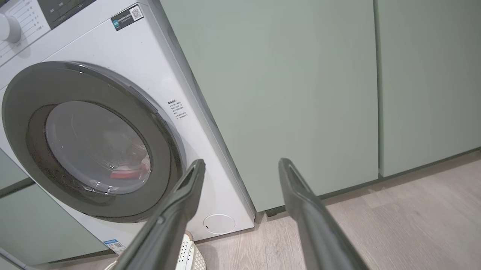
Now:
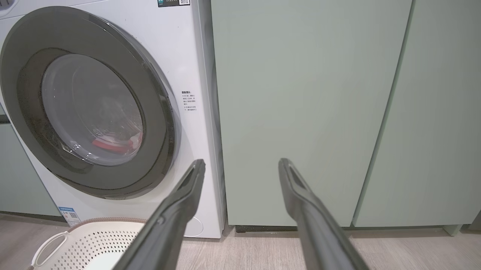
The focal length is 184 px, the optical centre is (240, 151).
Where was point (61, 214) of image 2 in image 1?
[108, 247]
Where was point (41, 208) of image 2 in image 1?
[90, 247]
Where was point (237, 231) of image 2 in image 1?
[268, 215]
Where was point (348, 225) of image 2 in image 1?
[376, 177]
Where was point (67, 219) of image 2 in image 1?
[115, 249]
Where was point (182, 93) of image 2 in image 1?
[169, 103]
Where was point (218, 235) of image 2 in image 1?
[251, 224]
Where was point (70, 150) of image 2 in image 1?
[92, 189]
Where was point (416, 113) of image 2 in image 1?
[410, 40]
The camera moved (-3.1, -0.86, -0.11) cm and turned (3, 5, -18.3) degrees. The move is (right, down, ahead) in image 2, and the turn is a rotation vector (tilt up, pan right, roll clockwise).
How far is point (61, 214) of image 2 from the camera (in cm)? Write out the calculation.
Match in image 1: (108, 247)
Lens distortion: too large to triangulate
Depth by eye ≈ 71.8 cm
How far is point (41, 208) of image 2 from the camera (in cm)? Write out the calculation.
Match in image 1: (90, 247)
Lens distortion: too large to triangulate
Depth by eye ≈ 70.3 cm
